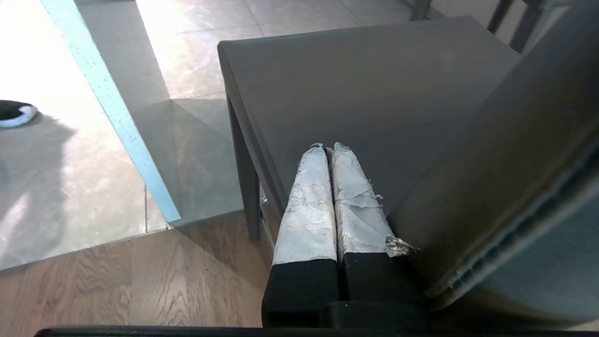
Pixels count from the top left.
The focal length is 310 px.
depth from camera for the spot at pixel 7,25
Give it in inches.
63.6 inches
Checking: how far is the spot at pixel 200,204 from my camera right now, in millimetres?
943 millimetres
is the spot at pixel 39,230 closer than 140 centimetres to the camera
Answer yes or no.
yes
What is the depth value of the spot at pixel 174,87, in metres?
1.336 metres
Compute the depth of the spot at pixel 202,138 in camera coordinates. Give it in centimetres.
113.3 centimetres
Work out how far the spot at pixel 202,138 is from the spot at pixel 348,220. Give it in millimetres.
1116 millimetres
